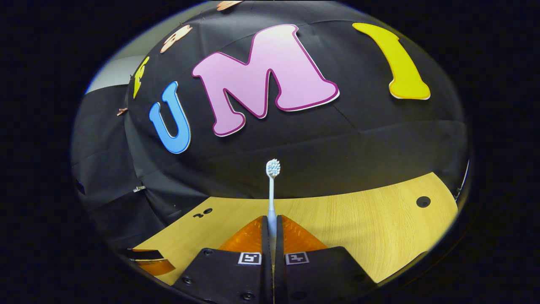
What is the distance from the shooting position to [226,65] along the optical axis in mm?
290

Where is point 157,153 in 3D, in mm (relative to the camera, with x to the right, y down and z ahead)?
(-704, -15, 632)

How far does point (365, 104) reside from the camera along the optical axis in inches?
9.61

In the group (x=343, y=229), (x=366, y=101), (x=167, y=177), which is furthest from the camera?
(x=167, y=177)

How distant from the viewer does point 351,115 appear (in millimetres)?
272

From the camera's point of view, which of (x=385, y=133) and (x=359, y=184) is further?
(x=359, y=184)

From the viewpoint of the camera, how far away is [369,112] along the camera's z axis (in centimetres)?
24.9

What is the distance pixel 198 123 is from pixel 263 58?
12.34 inches

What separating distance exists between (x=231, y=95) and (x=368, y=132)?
37.7 centimetres

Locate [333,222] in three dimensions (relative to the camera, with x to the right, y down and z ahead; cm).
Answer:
(17.7, 21.3, 31.2)

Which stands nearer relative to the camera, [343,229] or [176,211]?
[343,229]

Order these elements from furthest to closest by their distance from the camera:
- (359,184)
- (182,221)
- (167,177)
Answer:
(167,177), (182,221), (359,184)

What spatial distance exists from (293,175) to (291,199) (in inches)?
5.61

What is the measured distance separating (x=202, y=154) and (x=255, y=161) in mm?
231

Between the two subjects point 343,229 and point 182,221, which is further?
point 182,221

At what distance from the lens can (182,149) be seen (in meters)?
0.51

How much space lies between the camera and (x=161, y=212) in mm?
657

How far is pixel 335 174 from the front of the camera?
0.37 m

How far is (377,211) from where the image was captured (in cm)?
26.6

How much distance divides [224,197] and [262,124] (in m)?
0.54

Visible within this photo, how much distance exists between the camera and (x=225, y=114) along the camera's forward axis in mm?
365

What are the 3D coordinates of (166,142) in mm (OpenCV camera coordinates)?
(-505, -72, 524)

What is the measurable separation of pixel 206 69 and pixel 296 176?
485mm
